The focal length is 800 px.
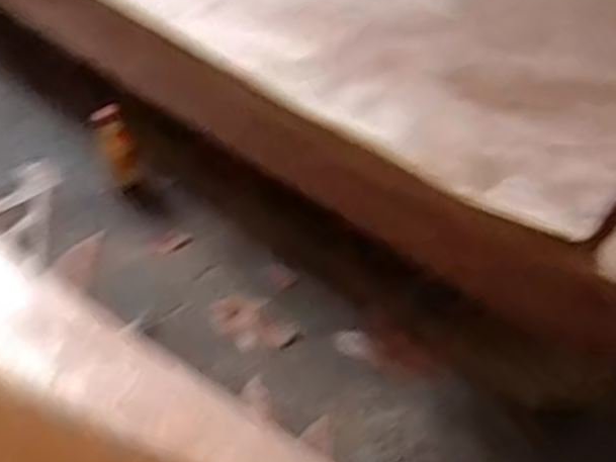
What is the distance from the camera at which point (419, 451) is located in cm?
138.6

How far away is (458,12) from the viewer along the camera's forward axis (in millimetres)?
1393

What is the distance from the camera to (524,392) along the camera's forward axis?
155.1 centimetres

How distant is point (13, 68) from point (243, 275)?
0.96 meters

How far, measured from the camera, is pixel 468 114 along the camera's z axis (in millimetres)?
1257

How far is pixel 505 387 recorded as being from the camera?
157.5 cm

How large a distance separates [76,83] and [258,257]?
78.4cm

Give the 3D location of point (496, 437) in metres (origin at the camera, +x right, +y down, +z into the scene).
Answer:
(0.324, 0.351, 1.377)

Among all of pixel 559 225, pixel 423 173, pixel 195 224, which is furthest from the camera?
pixel 195 224

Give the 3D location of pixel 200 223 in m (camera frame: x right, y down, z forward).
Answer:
(-0.225, -0.018, 1.723)

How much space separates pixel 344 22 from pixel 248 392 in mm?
707

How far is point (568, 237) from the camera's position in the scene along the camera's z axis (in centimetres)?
108.7

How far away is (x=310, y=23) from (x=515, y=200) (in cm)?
58.4

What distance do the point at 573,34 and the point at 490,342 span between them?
608 millimetres

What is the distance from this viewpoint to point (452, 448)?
4.503 feet

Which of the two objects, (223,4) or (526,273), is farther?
(223,4)

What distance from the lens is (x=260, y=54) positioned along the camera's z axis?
142.4cm

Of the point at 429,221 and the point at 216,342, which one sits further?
the point at 216,342

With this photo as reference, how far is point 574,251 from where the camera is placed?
3.587 ft

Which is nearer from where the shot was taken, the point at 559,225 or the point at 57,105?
the point at 559,225

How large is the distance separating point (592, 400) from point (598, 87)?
58.3 centimetres

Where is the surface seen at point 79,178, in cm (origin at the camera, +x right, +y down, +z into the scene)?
(-62.0, -14.7, 222.1)

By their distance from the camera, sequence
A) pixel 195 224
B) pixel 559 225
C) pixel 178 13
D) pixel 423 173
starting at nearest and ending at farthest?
pixel 559 225
pixel 423 173
pixel 178 13
pixel 195 224
